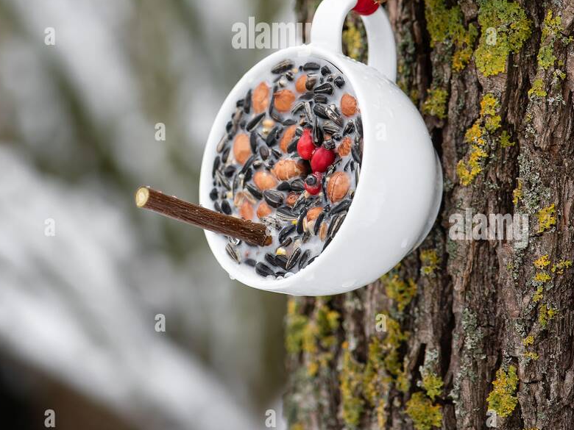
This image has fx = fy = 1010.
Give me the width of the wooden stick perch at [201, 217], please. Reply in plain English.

The real width of the wooden stick perch at [201, 217] is roughly 0.8 centimeters.

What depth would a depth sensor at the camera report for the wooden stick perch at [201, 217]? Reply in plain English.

In camera coordinates, the wooden stick perch at [201, 217] has a depth of 35.6 centimeters.

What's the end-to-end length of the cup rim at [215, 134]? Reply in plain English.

The overall length of the cup rim at [215, 134] works out to 9.1 centimeters.

